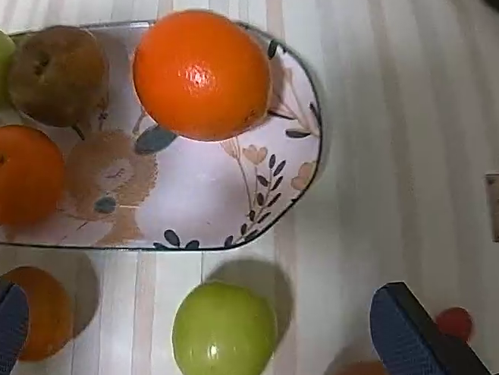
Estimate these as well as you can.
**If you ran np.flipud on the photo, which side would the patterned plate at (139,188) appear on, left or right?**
Left.

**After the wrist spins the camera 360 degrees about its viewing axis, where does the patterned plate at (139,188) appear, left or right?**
Left.

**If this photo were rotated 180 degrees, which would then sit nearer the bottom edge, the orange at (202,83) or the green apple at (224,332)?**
The orange.

